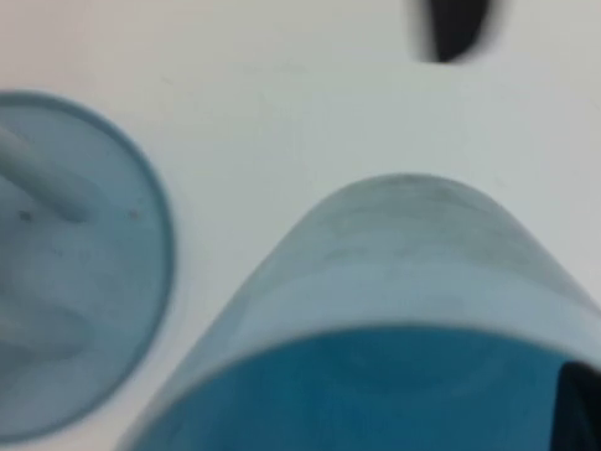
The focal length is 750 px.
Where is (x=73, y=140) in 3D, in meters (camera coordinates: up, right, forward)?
(0.051, -0.136, 0.463)

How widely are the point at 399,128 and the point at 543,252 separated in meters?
0.111

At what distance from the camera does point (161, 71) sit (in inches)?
18.78

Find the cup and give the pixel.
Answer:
(407, 259)

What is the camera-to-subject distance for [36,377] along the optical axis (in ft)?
1.423

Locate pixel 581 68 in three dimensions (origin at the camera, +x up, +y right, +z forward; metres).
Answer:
(0.094, 0.168, 0.448)

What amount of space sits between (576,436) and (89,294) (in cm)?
37.2

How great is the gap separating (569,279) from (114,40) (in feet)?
1.028

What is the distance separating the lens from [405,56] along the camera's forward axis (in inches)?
17.99

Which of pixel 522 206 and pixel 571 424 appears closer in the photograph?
pixel 571 424

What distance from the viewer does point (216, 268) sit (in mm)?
443

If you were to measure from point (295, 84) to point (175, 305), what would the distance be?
0.497ft

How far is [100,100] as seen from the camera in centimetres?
47.5

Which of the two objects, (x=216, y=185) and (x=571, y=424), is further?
(x=216, y=185)

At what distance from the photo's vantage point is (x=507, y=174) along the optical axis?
0.437m

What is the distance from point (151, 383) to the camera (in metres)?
0.432

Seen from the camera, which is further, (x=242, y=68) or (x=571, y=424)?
(x=242, y=68)

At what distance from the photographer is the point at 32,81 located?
482 millimetres
